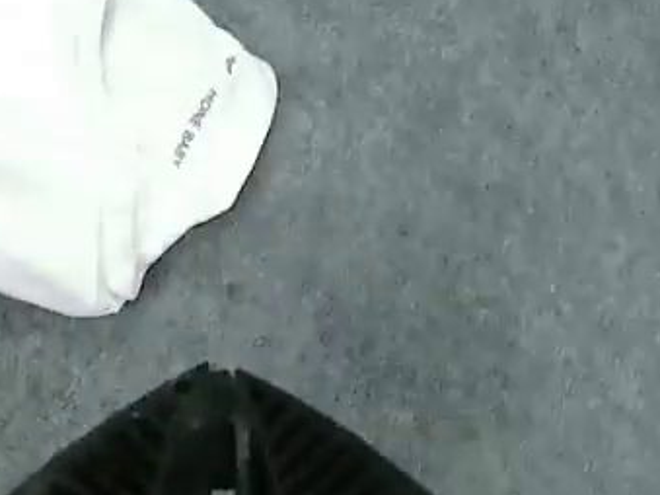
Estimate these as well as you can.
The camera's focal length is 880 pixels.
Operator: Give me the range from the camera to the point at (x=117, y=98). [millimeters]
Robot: Depth: 267 millimeters.
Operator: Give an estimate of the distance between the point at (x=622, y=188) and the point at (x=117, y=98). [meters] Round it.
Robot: 0.23 meters or so.
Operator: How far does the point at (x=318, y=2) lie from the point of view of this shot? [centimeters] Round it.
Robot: 32 centimeters.
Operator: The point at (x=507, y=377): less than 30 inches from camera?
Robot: yes
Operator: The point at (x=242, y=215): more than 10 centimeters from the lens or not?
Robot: yes
